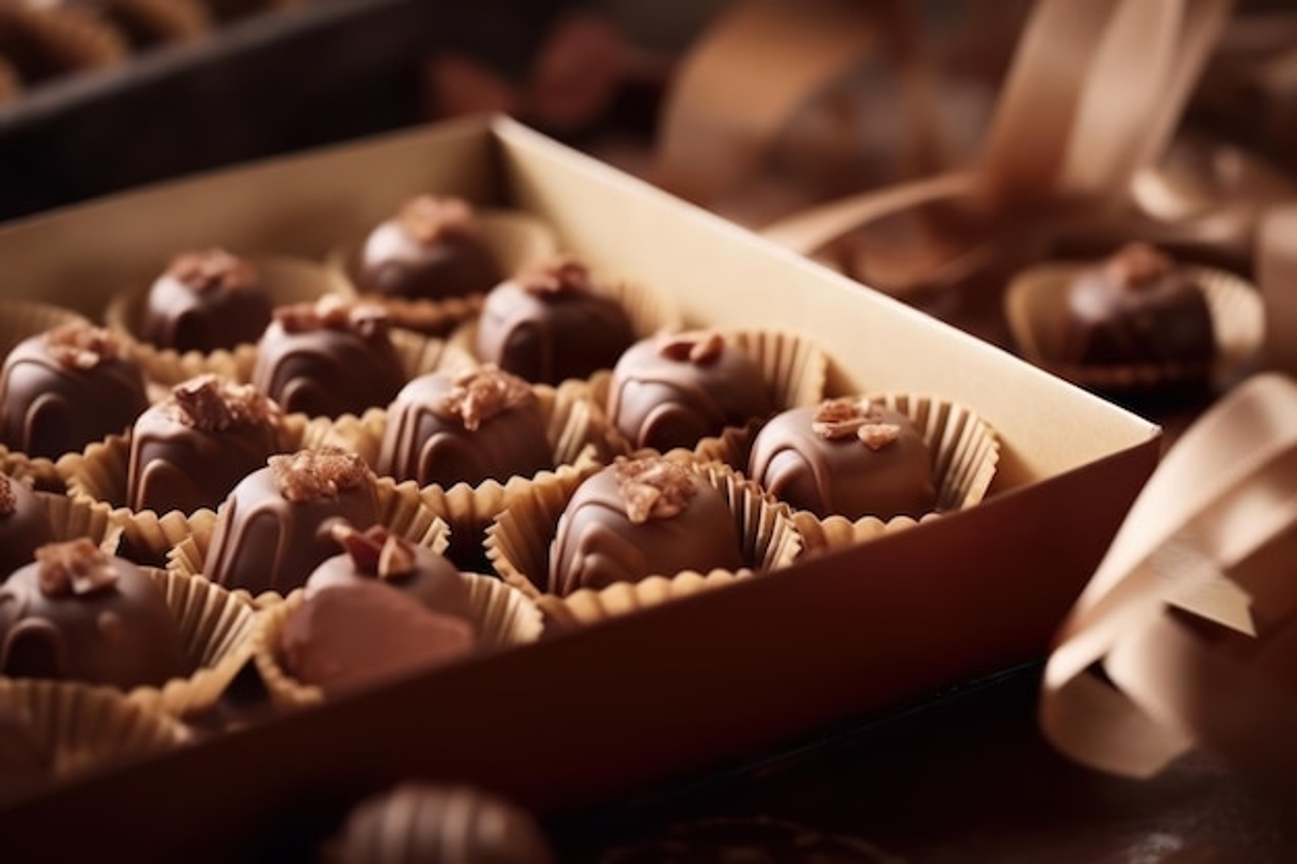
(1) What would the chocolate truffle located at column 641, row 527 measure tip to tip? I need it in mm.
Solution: Around 28 millimetres
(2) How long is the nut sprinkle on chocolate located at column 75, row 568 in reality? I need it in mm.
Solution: Around 11 millimetres
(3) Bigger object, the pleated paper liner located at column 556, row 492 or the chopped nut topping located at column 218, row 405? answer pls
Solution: The pleated paper liner
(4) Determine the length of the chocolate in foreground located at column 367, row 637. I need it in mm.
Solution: Around 27 millimetres
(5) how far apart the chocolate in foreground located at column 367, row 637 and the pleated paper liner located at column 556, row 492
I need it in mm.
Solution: Around 64 millimetres
